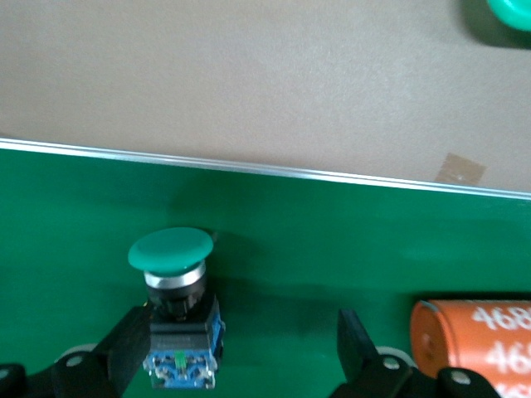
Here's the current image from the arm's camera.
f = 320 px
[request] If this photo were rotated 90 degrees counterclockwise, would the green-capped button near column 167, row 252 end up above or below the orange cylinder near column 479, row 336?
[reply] below
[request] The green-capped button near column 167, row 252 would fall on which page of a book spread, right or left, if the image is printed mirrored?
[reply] right
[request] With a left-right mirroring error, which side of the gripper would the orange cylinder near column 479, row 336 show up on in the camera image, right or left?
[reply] left
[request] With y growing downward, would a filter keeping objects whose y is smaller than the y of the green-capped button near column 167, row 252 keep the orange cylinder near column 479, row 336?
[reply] no
